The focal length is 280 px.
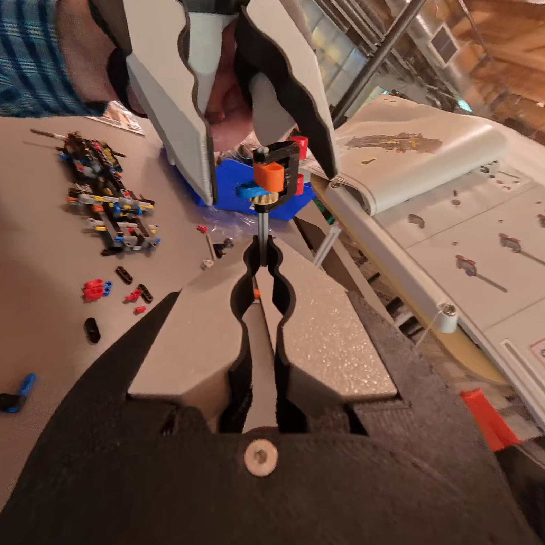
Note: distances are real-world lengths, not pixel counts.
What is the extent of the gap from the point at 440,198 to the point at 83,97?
1.205 ft

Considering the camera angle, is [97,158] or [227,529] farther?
[97,158]

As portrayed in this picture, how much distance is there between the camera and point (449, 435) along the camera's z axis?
0.059m

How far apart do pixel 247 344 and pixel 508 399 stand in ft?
13.070

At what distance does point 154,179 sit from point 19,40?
0.282m

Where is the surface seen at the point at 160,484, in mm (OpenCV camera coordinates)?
(-19, 35, 46)

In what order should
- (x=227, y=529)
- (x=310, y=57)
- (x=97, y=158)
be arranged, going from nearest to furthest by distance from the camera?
(x=227, y=529) < (x=310, y=57) < (x=97, y=158)

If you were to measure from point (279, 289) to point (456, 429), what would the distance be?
63 mm

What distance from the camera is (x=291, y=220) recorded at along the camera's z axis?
681 mm

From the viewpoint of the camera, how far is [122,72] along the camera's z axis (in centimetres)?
13.9

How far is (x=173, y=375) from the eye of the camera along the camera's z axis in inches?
2.66

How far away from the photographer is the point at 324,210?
9.003ft

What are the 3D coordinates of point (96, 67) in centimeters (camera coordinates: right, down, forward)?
(-12.2, -14.2, 18.4)

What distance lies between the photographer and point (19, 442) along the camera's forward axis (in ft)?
0.551

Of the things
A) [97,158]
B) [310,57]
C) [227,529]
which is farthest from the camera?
[97,158]

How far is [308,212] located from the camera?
0.817 meters

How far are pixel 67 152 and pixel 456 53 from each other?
666.3cm

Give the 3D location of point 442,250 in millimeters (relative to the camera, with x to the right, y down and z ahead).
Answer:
(177, -24, 297)

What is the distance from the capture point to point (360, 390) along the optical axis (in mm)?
66

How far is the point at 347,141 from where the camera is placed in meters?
0.425

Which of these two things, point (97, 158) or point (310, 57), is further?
point (97, 158)
